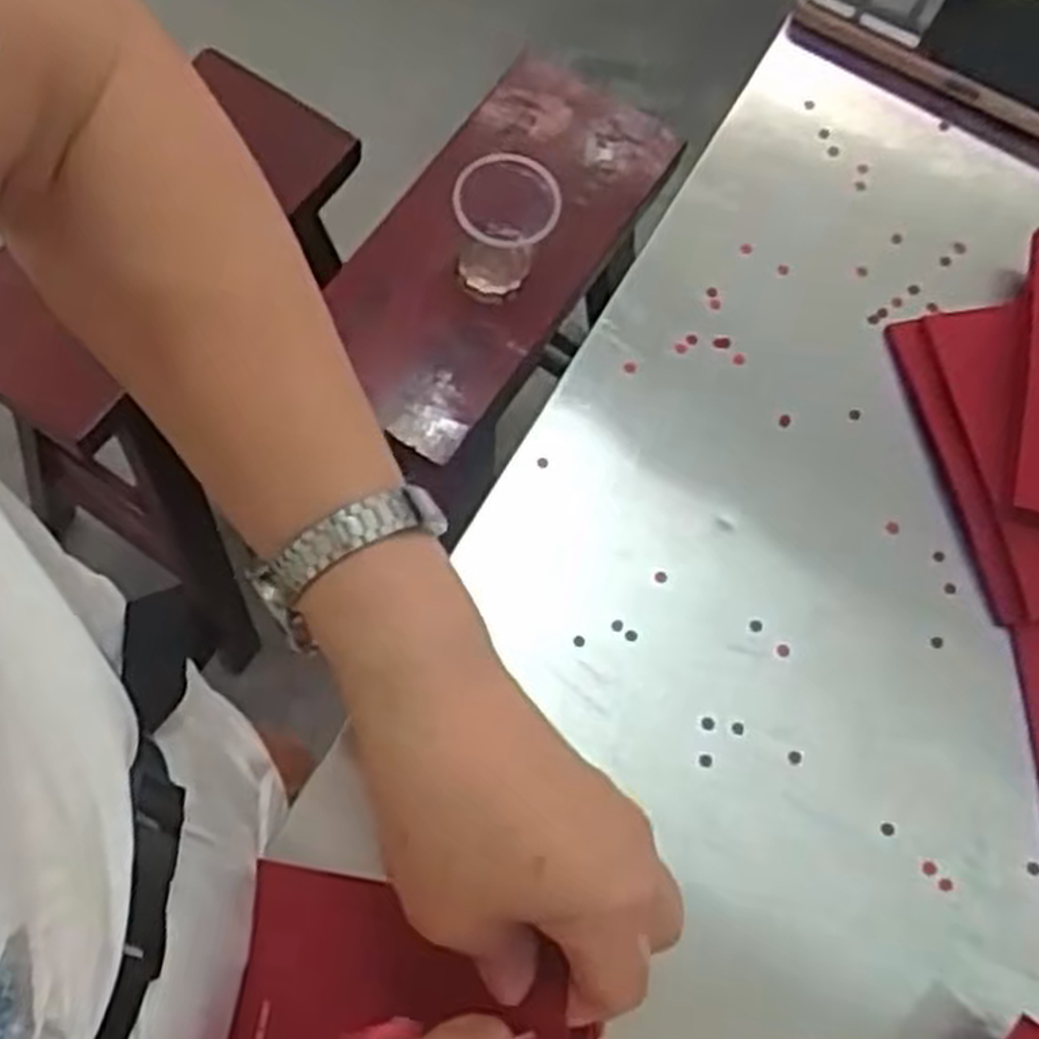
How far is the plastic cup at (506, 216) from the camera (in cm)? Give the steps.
Edge pixels: (499, 152), (499, 299)
True span ≈ 10.5 cm
Apparent span = 299 − 152 = 147 px
Focal length ≈ 1070 px
Distance from the camera = focal length × true span ÷ apparent span = 1070 × 10.5 ÷ 147 = 76.4 cm
